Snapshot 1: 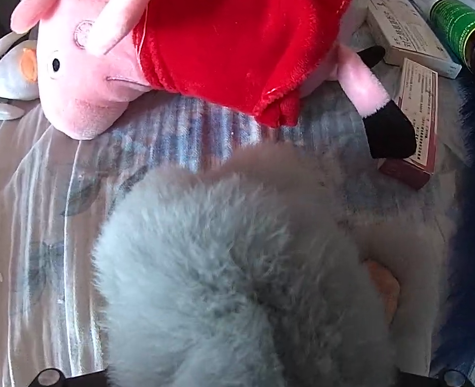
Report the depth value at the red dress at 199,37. 11.5 centimeters
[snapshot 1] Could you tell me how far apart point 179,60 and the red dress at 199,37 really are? 1.6 centimeters
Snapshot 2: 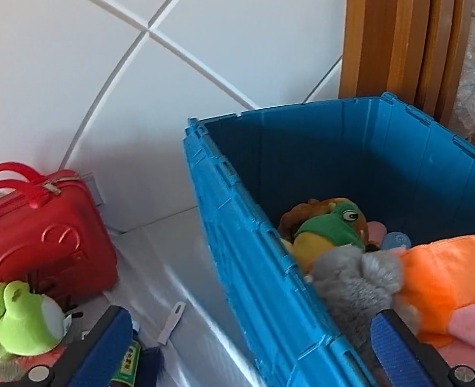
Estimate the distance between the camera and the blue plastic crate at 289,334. 20.2 centimeters
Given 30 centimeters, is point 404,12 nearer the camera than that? no
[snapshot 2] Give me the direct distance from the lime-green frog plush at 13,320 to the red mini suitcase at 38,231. 14.8 centimeters
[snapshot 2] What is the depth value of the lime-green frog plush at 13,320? 33.7 centimeters
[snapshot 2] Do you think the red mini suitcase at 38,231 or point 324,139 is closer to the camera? the red mini suitcase at 38,231
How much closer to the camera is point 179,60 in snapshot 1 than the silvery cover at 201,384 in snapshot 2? 27.8 centimeters
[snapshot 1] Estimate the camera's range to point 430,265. 12.3 centimeters
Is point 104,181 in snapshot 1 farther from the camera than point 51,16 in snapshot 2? no
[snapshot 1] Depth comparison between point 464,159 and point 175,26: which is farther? point 464,159
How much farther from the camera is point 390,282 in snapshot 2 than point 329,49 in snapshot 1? 10.3 centimeters
